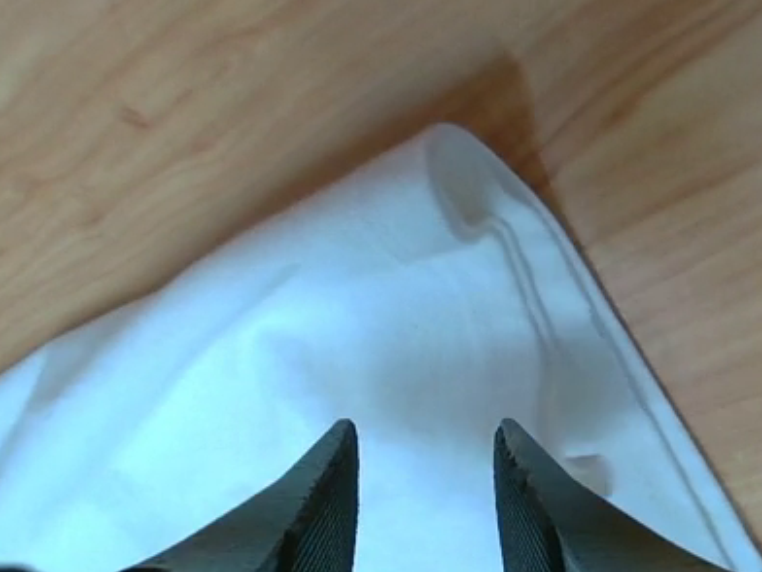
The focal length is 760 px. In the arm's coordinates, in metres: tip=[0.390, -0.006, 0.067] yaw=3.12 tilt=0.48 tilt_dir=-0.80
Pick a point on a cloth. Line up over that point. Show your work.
Cloth: at (416, 304)
Spot straight below the gripper: (499, 318)
Offset right in the image ≈ -0.022 m
Offset up in the image ≈ 0.001 m
Image right, in the arm's axes = (cos(yaw), sin(yaw)) = (cos(3.12), sin(3.12)) = (-1.000, 0.022)
Image up, in the arm's axes = (-sin(yaw), cos(yaw)) = (-0.022, -1.000)
Move = offset right · image right + offset up · image up = -0.022 · (-1.000, 0.022) + 0.001 · (-0.022, -1.000) = (0.022, -0.001) m
New position = tip + move = (0.390, -0.006) + (0.022, -0.001) = (0.412, -0.007) m
Length of the move = √(0.022² + (-0.001)²) = 0.022 m
Already lined up (within 0.02 m)? 0.022 ≥ 0.02, so no
